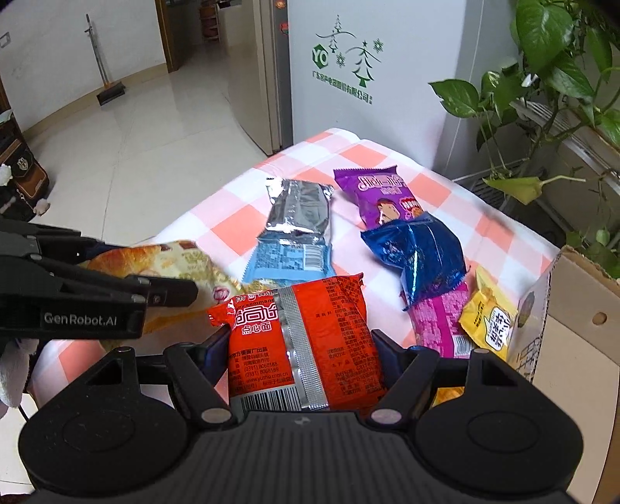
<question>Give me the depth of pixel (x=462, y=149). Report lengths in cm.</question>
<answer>38.2</answer>
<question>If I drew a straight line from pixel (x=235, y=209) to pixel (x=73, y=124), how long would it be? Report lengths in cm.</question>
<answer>230.3</answer>
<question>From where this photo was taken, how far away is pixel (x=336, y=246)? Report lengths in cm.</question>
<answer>28.6</answer>
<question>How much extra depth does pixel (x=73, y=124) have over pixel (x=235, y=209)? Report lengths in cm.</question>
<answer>118.7</answer>
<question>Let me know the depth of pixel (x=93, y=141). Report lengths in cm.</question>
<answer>120.3</answer>
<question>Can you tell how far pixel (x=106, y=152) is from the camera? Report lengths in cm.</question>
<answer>109.4</answer>
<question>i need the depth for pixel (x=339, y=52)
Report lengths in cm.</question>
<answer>43.8</answer>
